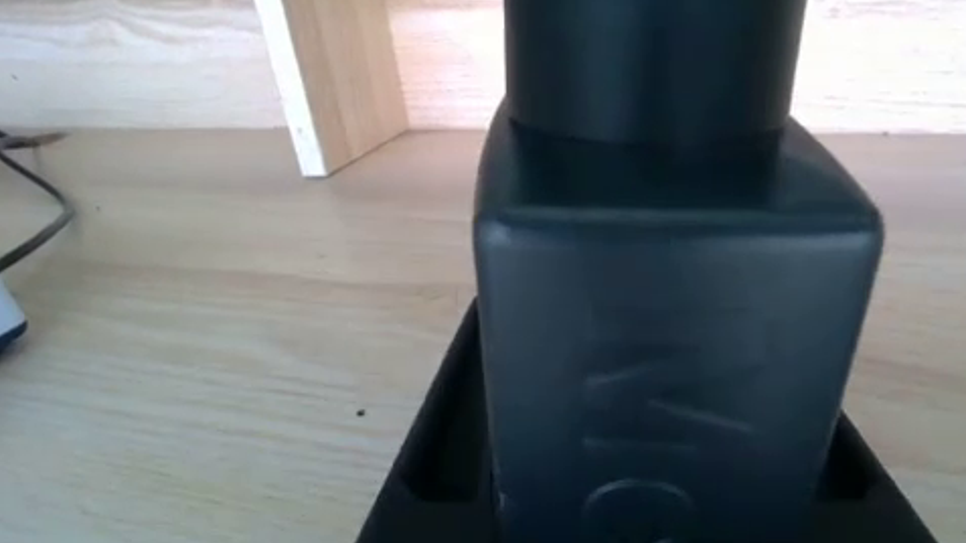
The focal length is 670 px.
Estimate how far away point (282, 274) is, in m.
0.284
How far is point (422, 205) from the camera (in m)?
0.340
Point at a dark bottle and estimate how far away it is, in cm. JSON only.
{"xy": [677, 238], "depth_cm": 5.5}
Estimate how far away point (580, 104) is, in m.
0.065
